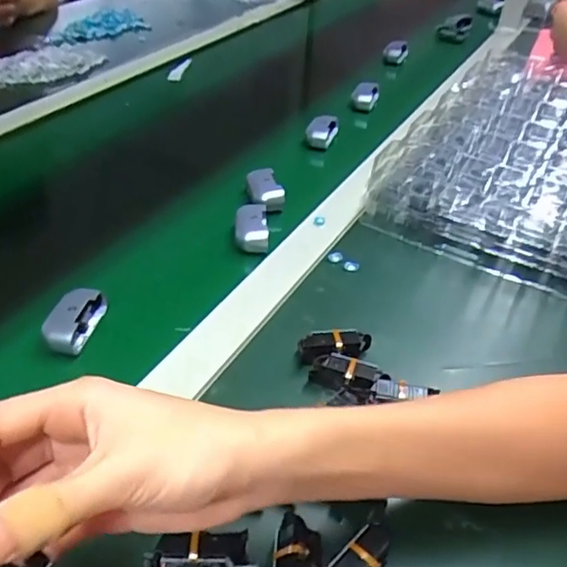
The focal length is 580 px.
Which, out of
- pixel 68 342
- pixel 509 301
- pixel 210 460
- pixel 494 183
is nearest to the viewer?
pixel 210 460

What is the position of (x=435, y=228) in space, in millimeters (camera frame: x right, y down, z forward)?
(141, -51, 546)

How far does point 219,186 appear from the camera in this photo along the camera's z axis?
665mm

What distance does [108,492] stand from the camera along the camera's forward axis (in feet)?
0.727

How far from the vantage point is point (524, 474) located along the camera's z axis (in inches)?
12.33

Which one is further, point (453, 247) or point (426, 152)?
point (426, 152)

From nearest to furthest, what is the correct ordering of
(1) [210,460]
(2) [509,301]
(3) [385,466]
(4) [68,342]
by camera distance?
(1) [210,460]
(3) [385,466]
(4) [68,342]
(2) [509,301]

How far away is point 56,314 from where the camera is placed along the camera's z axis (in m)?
0.435

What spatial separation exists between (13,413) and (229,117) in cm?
107.0

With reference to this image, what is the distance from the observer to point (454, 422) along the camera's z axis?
0.299 m

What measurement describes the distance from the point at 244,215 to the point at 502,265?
9.53 inches

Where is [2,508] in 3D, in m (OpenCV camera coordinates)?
(-0.101, 0.080, 0.201)

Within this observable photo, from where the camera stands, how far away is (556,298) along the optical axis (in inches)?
20.18

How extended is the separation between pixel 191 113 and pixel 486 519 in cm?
87.8

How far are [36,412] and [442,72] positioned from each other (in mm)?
1107

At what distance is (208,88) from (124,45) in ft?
0.540

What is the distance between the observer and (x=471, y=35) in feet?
3.870

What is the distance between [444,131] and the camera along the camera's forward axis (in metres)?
0.658

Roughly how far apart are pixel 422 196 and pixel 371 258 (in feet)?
0.261

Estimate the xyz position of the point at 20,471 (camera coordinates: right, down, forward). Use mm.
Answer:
(-120, 85, 257)

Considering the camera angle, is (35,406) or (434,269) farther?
(434,269)

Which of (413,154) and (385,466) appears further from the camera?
(413,154)

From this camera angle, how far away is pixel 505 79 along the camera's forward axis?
814 mm
